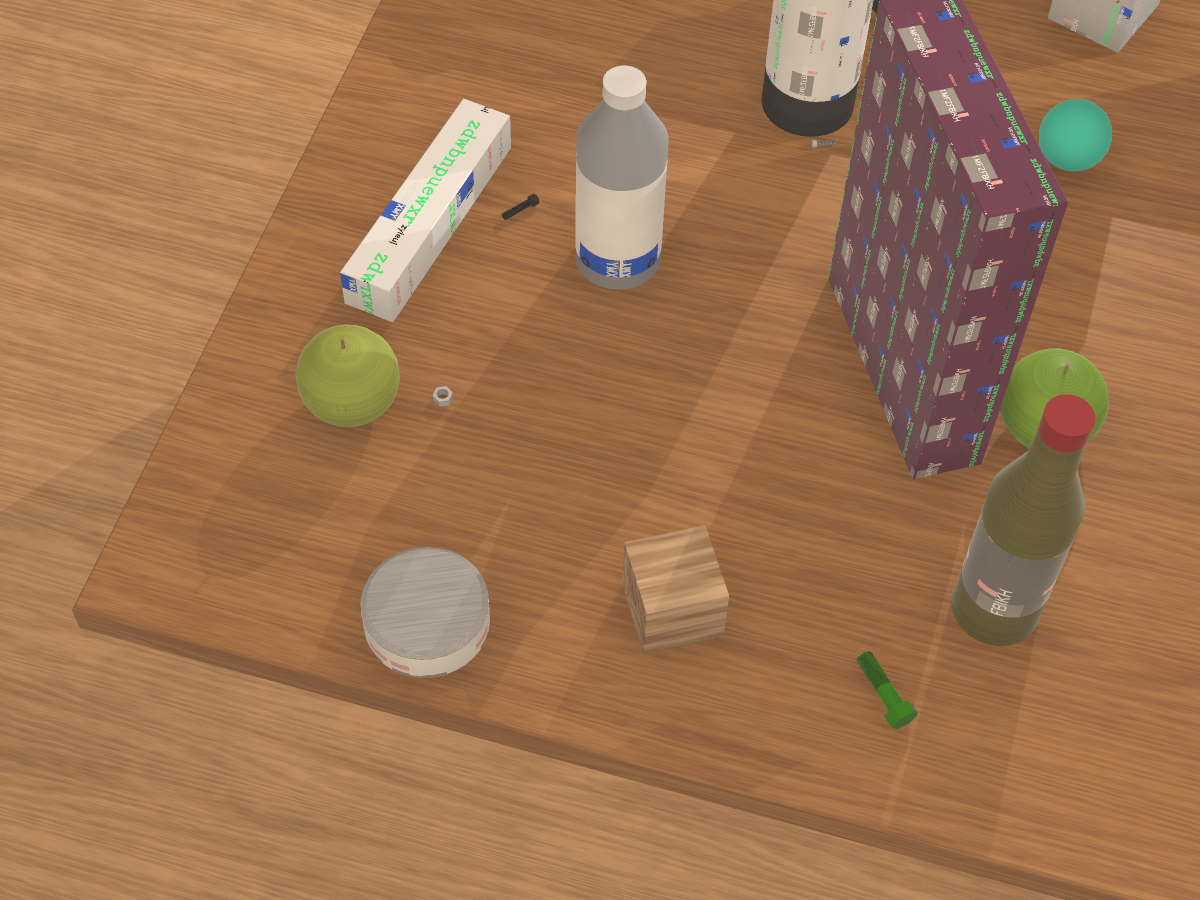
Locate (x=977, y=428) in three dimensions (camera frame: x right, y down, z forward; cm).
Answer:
(26.3, -1.5, 133.6)

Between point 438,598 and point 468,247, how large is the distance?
0.332 metres

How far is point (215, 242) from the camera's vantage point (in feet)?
8.092

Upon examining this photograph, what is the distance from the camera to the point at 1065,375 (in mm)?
1339

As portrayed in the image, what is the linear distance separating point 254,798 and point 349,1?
1.208 meters

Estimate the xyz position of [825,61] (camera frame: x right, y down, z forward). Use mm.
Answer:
(174, -300, 1484)

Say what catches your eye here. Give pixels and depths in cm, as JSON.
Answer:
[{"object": "bottle", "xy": [620, 185], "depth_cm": 136.5}, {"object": "box", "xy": [941, 232], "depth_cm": 121.2}]

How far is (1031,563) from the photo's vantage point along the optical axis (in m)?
1.207

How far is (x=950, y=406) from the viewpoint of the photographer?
4.271 ft

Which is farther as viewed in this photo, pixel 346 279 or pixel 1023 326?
pixel 346 279

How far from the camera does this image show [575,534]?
4.403ft

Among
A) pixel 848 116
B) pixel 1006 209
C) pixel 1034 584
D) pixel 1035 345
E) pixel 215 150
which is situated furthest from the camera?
pixel 215 150

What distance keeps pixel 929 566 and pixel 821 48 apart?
41.8cm

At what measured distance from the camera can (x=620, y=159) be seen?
1.349m

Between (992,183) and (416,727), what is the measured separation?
1.137 metres

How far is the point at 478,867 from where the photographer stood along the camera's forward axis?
200.5cm

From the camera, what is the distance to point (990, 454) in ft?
4.545
